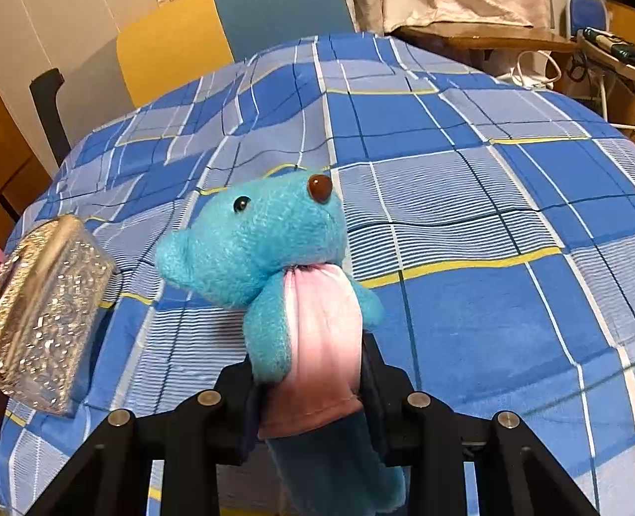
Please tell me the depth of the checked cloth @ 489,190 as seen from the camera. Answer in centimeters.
23.4 cm
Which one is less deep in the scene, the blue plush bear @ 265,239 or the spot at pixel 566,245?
the blue plush bear @ 265,239
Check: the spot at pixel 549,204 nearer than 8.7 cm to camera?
no
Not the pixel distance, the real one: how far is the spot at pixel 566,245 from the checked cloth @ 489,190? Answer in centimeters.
8.6 cm
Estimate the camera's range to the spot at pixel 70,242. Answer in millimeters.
207 mm
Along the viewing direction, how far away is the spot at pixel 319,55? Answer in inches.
19.1 in
